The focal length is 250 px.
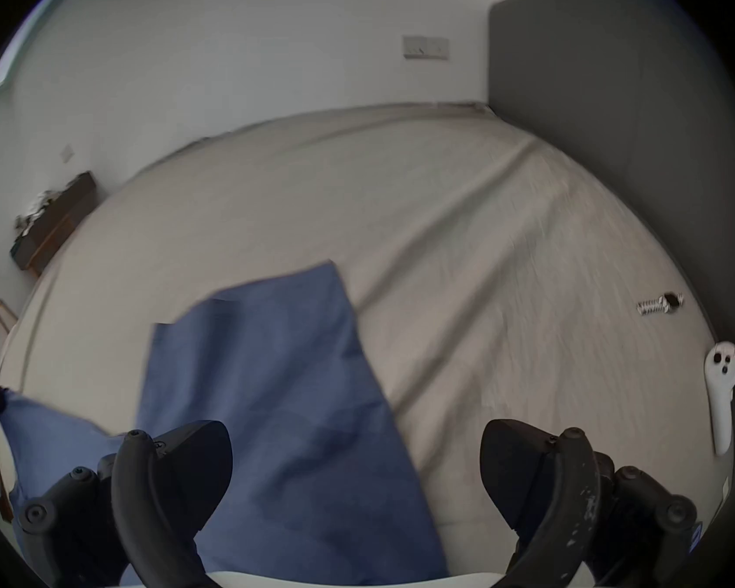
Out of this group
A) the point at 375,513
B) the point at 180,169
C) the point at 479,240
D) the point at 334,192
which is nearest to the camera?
the point at 375,513

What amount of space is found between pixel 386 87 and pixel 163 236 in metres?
0.959

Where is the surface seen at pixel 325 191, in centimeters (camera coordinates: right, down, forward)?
(-4.8, -12.0, 27.3)

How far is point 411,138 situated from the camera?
0.401 meters

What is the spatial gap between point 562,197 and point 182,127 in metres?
1.419

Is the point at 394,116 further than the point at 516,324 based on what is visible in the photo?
Yes

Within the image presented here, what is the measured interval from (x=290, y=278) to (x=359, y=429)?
122 millimetres

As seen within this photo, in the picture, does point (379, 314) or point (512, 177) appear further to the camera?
point (512, 177)

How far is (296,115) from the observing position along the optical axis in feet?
2.311

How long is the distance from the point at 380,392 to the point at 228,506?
0.352 ft

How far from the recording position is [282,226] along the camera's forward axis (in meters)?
0.234

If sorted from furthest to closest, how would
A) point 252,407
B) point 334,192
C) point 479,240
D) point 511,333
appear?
point 334,192, point 479,240, point 511,333, point 252,407

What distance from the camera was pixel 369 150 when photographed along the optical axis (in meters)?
0.362

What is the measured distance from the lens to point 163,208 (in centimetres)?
33.4

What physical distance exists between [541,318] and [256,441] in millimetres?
197

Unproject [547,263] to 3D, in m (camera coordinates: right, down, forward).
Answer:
(0.157, -0.028, 0.180)

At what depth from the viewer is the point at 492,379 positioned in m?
0.125

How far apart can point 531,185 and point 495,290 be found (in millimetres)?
227

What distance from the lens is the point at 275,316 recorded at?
16.2cm

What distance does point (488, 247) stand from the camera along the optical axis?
0.194 meters

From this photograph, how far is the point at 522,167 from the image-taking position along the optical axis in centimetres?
31.4

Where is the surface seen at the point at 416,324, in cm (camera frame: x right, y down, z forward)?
(3.1, 1.9, 15.2)

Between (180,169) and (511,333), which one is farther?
(180,169)
